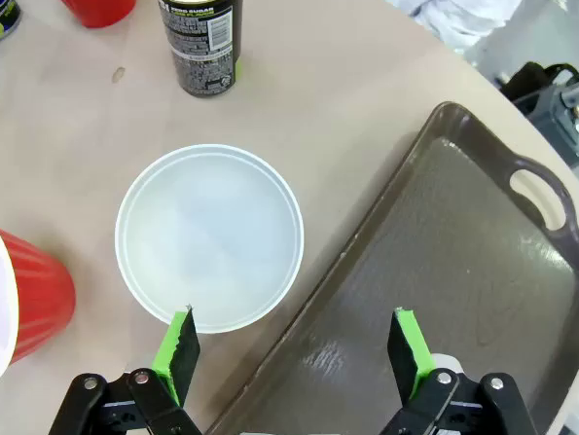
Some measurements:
Along the camera's viewing axis, the point at (x=22, y=91) is 0.25 meters out.
Depth-wise, of the point at (x=462, y=320) and the point at (x=358, y=13), the nearer is the point at (x=462, y=320).
The point at (x=228, y=34) appears at a camera distance of 0.20 meters.
